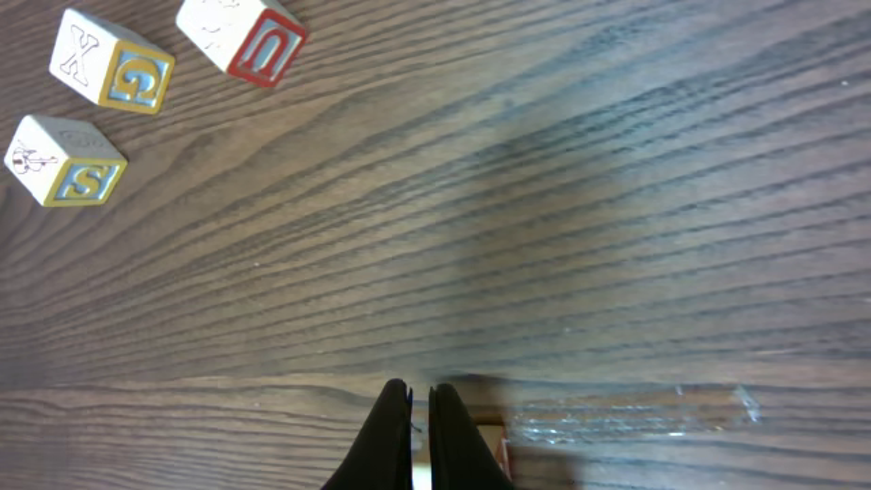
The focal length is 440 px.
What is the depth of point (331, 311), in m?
0.199
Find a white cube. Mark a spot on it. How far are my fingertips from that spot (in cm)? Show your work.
Where the fingertips would meet: at (430, 405), depth ≈ 9.5 cm
White cube: at (64, 161), depth ≈ 19.7 cm
Forward = object depth - fingertip depth = 19.7 - 9.5 = 10.2 cm
Right of the fingertips ≈ -16.5 cm
Down from the fingertips ≈ -7.2 cm
Total distance = √(forward² + right² + down²) = √(10.2² + (-16.5)² + (-7.2)²) = 20.7 cm
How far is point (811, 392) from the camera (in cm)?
14.7
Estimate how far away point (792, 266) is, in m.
0.145
